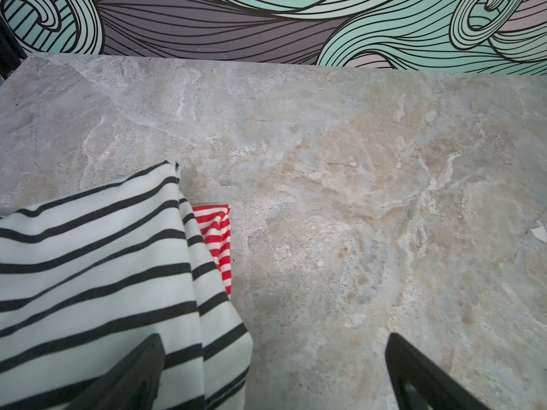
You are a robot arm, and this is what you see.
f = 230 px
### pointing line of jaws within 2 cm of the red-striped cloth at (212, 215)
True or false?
False.

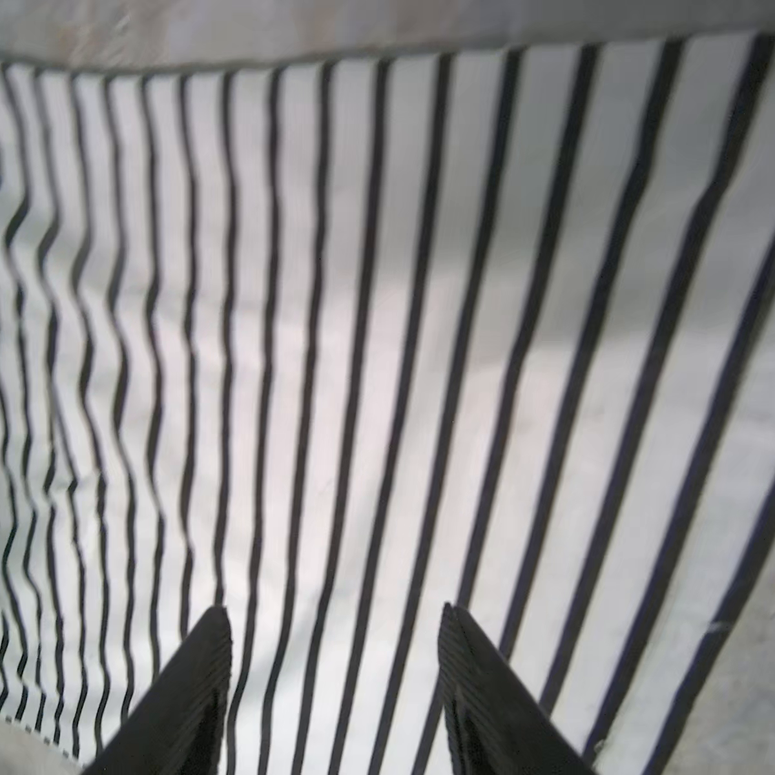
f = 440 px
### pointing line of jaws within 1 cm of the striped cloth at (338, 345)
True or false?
False.

